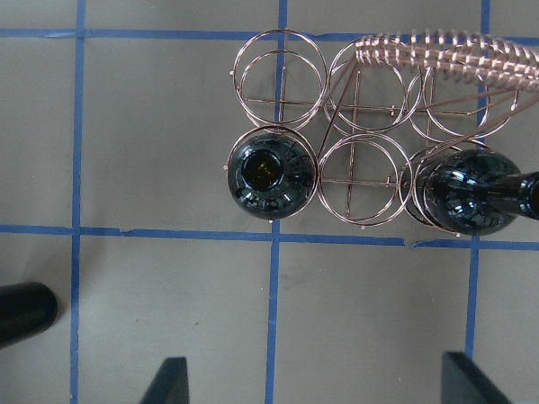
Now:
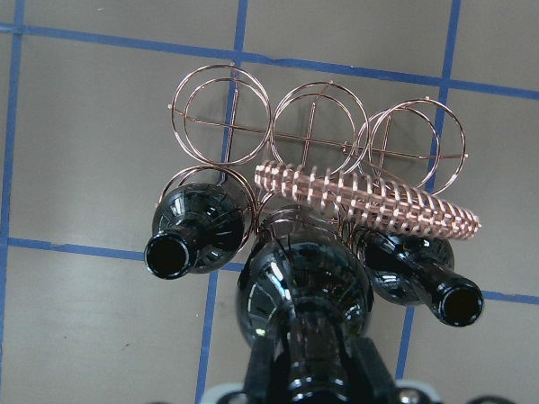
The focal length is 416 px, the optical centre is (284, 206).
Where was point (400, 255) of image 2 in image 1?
[471, 182]
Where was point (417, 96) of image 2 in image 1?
hidden
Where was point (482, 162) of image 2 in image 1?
[531, 113]
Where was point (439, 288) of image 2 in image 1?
[522, 186]
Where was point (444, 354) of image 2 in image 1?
[513, 311]
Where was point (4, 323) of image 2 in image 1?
[80, 310]
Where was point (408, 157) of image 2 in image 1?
[456, 115]
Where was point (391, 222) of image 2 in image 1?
[490, 73]
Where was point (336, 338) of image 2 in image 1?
moved
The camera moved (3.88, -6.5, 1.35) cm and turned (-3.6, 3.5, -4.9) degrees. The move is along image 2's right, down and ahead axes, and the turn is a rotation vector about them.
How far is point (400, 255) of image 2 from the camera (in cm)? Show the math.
Match in image 1: (471, 182)
Lens distortion: small
With the camera's turn undone = (471, 182) rotated by (3.6, -3.5, 4.9) degrees = (444, 171)
Disparity in y = 171 − 255 = -84 px
Pixels from centre = 171 − 206 = -35 px
Depth = (focal length × move down − pixels from centre × move ahead) / disparity = (416 × (-6.5) − (-35) × 1.35) / (-84) = (-2704 − (-47.25)) / (-84) = -2656.75 / (-84) = 31.6 cm
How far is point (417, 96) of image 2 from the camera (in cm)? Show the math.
Match in image 1: hidden, so can't triangulate
Depth ≈ 47.2 cm
